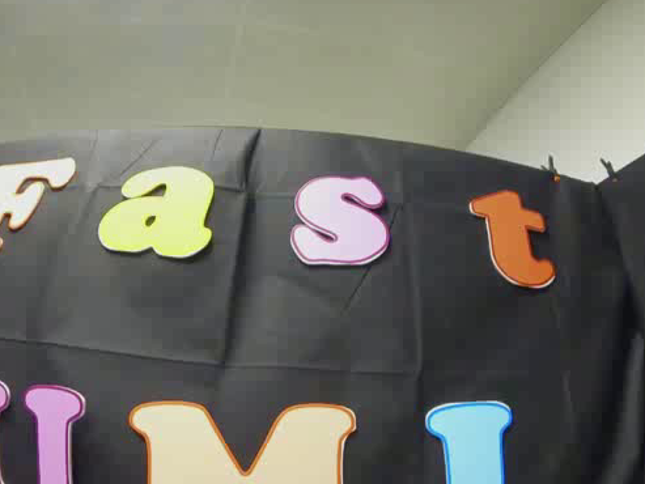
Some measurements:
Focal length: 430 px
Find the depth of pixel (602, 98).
Close to 1434 mm.
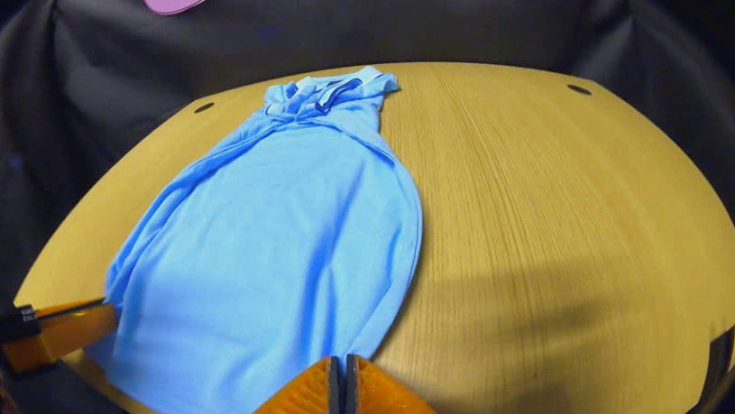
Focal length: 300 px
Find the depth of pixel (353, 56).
Close to 594 mm.
